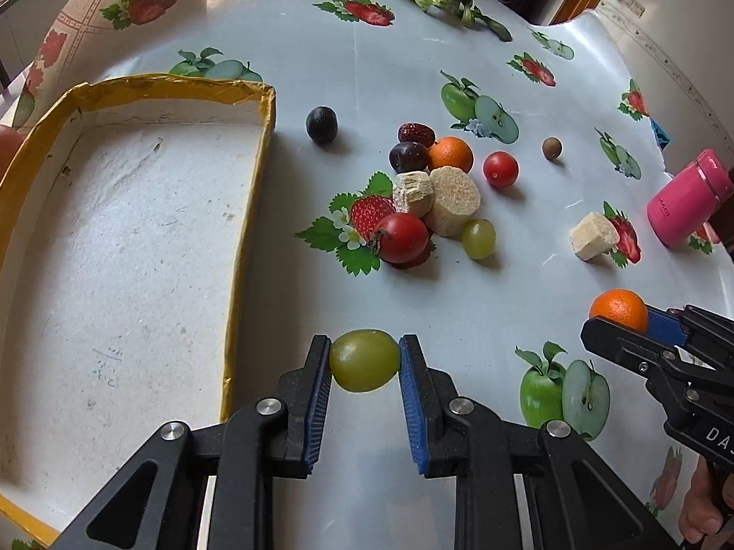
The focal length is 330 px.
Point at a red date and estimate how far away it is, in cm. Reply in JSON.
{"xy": [415, 132], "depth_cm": 23.1}
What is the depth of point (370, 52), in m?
0.27
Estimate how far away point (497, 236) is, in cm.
22.6
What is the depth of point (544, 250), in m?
0.23
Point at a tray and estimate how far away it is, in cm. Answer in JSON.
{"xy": [153, 258], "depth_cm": 16.3}
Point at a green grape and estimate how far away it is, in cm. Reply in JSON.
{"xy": [364, 364], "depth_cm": 10.8}
